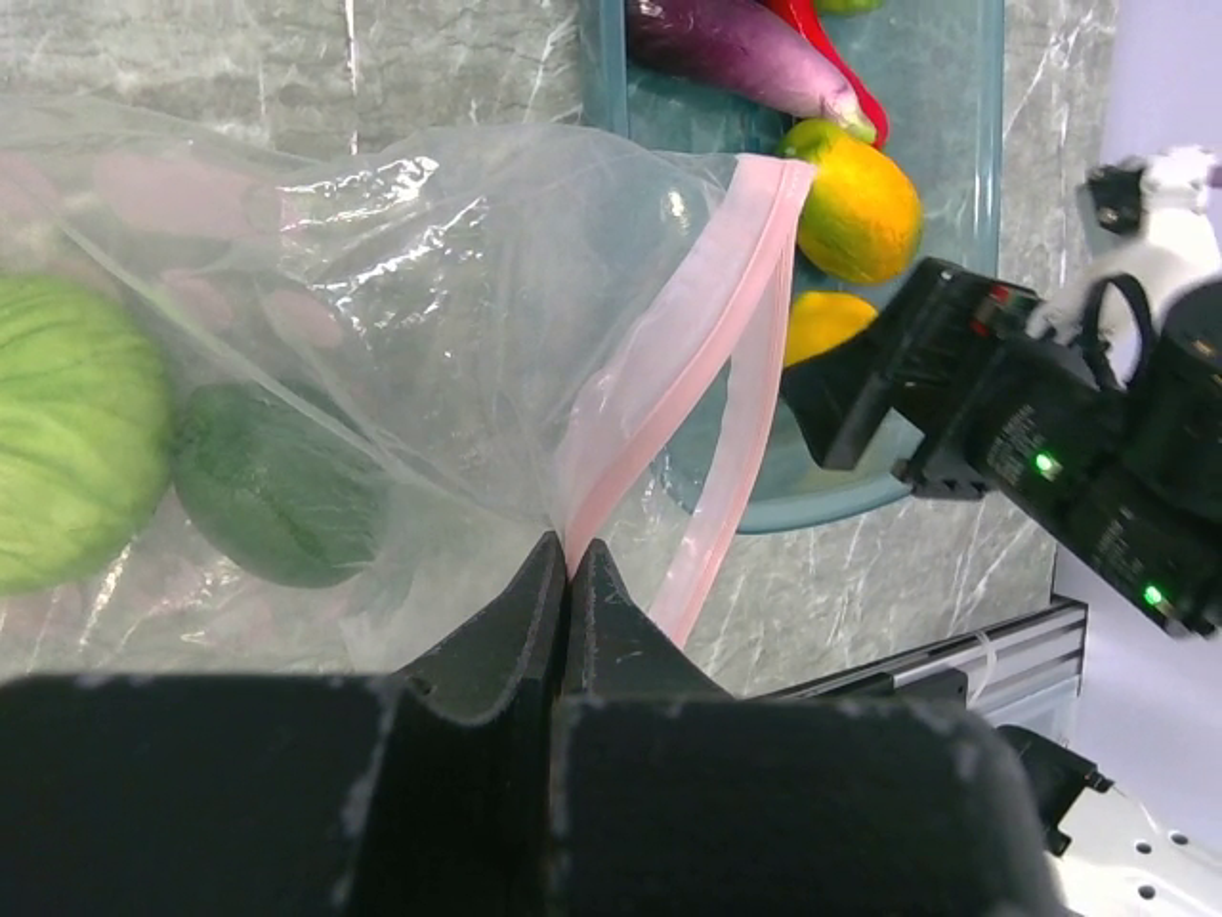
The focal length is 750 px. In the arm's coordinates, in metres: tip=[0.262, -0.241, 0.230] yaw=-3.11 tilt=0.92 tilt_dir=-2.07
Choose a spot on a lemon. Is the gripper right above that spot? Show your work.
Lemon: at (860, 228)
Where the gripper would land: (342, 456)
Gap right in the picture ≈ 0.259 m
Gap up in the picture ≈ 0.113 m
Picture right, in the arm's axes = (cos(yaw), sin(yaw)) = (cos(-3.11), sin(-3.11)) = (-1.000, -0.032)
Picture up, in the arm's axes = (-sin(yaw), cos(yaw)) = (0.032, -1.000)
Move = gap right × picture right + gap up × picture up = 0.259 × (-1.000, -0.032) + 0.113 × (0.032, -1.000) = (-0.255, -0.121) m
New position = tip + move = (0.262, -0.241) + (-0.255, -0.121) = (0.007, -0.362) m
Length of the move = √((-0.255)² + (-0.121)²) = 0.282 m
Lined up (within 0.02 m)? 0.282 ≥ 0.02, so no
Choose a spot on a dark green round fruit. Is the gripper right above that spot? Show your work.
Dark green round fruit: at (287, 497)
Where the gripper would land: (342, 456)
Gap right in the picture ≈ -0.023 m
Gap up in the picture ≈ -0.014 m
Picture right, in the arm's axes = (cos(yaw), sin(yaw)) = (cos(-3.11), sin(-3.11)) = (-1.000, -0.032)
Picture up, in the arm's axes = (-sin(yaw), cos(yaw)) = (0.032, -1.000)
Move = gap right × picture right + gap up × picture up = -0.023 × (-1.000, -0.032) + (-0.014) × (0.032, -1.000) = (0.023, 0.015) m
New position = tip + move = (0.262, -0.241) + (0.023, 0.015) = (0.285, -0.226) m
Length of the move = √(0.023² + 0.015²) = 0.027 m
Lined up (within 0.02 m)? 0.027 ≥ 0.02, so no
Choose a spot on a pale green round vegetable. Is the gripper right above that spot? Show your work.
Pale green round vegetable: at (86, 411)
Where the gripper would land: (342, 456)
Gap right in the picture ≈ -0.085 m
Gap up in the picture ≈ 0.024 m
Picture right, in the arm's axes = (cos(yaw), sin(yaw)) = (cos(-3.11), sin(-3.11)) = (-1.000, -0.032)
Picture up, in the arm's axes = (-sin(yaw), cos(yaw)) = (0.032, -1.000)
Move = gap right × picture right + gap up × picture up = -0.085 × (-1.000, -0.032) + 0.024 × (0.032, -1.000) = (0.086, -0.021) m
New position = tip + move = (0.262, -0.241) + (0.086, -0.021) = (0.348, -0.262) m
Length of the move = √(0.086² + (-0.021)²) = 0.089 m
Lined up (within 0.02 m)? 0.089 ≥ 0.02, so no
